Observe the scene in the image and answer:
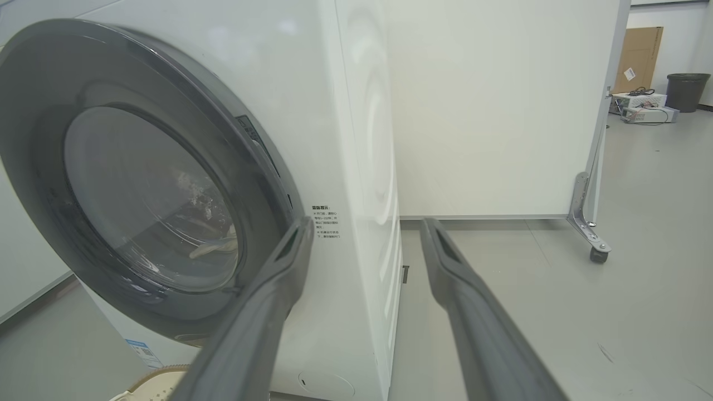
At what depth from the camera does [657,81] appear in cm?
192.8

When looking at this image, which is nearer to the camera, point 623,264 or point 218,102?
point 218,102

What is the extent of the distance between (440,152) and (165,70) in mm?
719

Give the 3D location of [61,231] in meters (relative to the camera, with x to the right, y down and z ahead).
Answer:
(-0.383, 0.043, 0.348)

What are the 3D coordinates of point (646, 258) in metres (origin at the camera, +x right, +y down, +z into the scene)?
(0.825, 0.165, 0.729)

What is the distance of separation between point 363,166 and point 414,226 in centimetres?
69.9

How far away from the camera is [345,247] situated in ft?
1.050

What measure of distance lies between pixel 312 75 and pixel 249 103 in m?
0.069

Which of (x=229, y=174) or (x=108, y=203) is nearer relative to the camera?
(x=229, y=174)

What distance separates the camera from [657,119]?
5.709 feet

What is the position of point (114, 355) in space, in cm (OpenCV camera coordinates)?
(-60.9, 40.2, 68.0)

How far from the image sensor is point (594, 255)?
74.8 centimetres

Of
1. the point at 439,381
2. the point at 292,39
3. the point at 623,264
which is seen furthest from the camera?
the point at 623,264

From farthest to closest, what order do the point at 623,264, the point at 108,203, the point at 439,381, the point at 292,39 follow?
the point at 623,264, the point at 439,381, the point at 108,203, the point at 292,39

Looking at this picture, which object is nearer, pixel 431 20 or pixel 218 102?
pixel 218 102

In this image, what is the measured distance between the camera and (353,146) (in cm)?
29.4

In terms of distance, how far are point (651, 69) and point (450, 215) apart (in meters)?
2.367

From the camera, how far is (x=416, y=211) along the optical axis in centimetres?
91.2

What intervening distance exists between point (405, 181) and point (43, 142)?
2.536ft

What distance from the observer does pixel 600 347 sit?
0.545 m

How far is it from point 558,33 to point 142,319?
40.20 inches

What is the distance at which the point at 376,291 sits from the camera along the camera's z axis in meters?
0.410

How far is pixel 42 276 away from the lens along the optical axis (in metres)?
0.896
